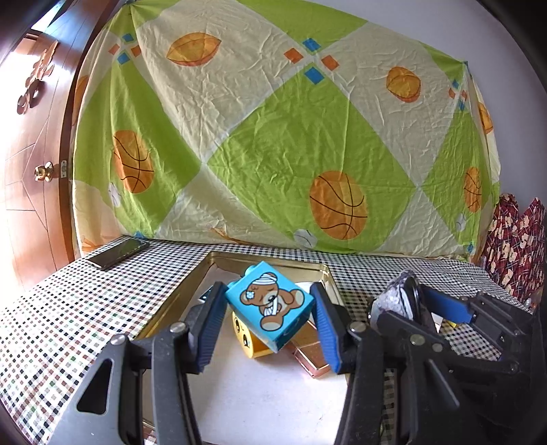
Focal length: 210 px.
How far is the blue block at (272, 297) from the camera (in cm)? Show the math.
Physical span ≈ 3.2 cm
Endpoints: (246, 325), (289, 280)
Span in pixels = sqrt((289 - 246)^2 + (325 - 280)^2) = 62 px
Depth = focal length * physical span / span in pixels = 210 * 3.2 / 62 = 10.8 cm
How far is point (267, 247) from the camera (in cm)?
51.8
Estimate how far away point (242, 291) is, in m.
0.107
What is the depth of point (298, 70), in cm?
36.5
